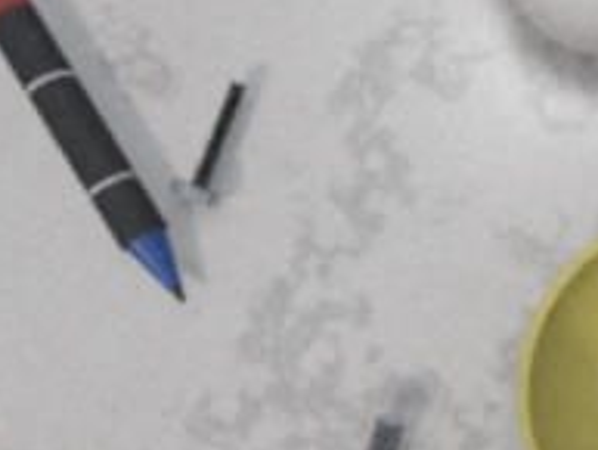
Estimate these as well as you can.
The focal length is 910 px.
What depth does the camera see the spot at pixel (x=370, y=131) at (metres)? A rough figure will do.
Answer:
0.24
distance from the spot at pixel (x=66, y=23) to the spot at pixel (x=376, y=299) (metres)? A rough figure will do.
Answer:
0.11
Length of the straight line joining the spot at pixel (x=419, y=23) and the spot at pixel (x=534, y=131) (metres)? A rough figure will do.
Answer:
0.04
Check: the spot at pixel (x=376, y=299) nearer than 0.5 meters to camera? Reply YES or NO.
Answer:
YES
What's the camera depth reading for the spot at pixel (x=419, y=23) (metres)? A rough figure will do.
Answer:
0.24
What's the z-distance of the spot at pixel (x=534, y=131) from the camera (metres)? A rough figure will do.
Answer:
0.23
